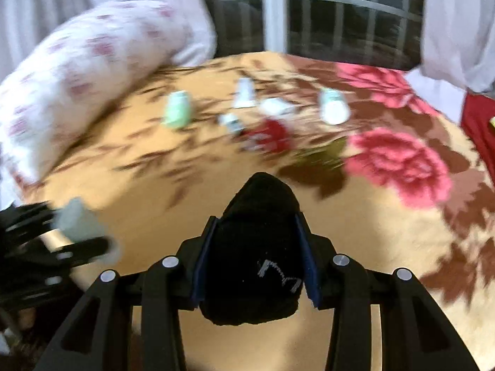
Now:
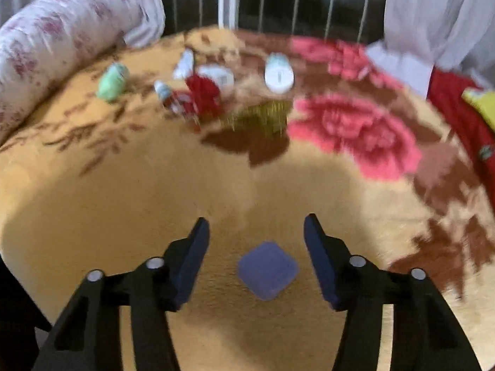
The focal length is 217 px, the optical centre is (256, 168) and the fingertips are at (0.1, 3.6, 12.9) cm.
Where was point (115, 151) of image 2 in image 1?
[198, 182]
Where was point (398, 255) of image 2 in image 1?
[422, 274]
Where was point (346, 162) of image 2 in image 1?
[391, 194]
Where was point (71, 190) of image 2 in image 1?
[161, 218]
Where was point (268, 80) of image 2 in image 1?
[324, 113]
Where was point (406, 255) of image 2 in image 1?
[429, 273]
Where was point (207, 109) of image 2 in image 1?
[277, 145]
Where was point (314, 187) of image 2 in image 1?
[365, 218]
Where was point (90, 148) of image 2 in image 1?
[170, 177]
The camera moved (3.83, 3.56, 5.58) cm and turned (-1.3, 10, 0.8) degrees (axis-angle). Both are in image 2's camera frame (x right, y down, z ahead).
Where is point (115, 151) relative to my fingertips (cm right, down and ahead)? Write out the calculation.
Same point in image 1: (198, 182)
Lens distortion: too large to triangulate
Depth ≈ 22.5 cm
Right of the camera ≈ -17.3 cm
Down from the camera ≈ -2.0 cm
Offset = (right, down, depth) − fingertips = (-17.3, -2.0, 22.5) − (0.1, 3.6, 12.9) = (-17.4, -5.6, 9.6) cm
If I closed now, would that point be between the fingertips? no
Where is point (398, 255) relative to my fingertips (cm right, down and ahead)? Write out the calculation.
Same point in image 1: (422, 274)
Lens distortion: too large to triangulate
Depth ≈ 13.9 cm
Right of the camera ≈ 11.6 cm
Down from the camera ≈ 7.1 cm
Offset = (right, down, depth) − fingertips = (11.6, 7.1, 13.9) − (0.1, 3.6, 12.9) = (11.5, 3.5, 1.0) cm
If I closed now, would that point be between the fingertips? no
